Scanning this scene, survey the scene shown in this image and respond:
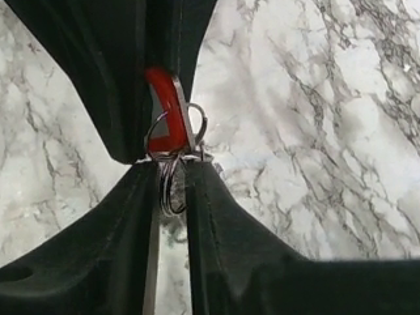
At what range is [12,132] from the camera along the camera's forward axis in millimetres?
421

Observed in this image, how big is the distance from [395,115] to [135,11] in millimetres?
380

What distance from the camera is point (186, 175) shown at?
0.14m

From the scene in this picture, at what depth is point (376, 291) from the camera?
0.03m

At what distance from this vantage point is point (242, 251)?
0.274 ft

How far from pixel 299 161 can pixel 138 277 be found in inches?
12.94

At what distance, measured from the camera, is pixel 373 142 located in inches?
16.96

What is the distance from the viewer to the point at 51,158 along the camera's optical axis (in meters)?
0.41

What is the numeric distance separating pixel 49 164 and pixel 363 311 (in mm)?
405

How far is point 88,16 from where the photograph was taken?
0.10 metres

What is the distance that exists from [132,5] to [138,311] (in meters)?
0.06

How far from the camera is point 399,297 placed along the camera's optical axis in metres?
0.03

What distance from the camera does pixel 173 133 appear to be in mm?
124

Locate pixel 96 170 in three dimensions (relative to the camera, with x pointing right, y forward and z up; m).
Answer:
(-0.091, 0.412, -0.010)

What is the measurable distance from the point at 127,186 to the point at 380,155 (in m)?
0.34

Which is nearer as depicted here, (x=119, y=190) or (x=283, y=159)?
(x=119, y=190)

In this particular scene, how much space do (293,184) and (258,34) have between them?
145mm

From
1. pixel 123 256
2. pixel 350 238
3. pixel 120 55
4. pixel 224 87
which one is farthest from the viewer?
pixel 224 87

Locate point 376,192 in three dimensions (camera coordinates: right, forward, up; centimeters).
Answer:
(13.1, 41.5, -2.7)

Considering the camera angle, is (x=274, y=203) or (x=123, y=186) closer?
(x=123, y=186)

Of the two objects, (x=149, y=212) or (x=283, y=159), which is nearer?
(x=149, y=212)

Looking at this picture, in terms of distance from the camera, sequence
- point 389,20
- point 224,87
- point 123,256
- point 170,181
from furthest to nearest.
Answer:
1. point 389,20
2. point 224,87
3. point 170,181
4. point 123,256

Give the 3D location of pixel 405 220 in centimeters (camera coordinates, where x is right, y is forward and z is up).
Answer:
(15.1, 40.8, -4.8)
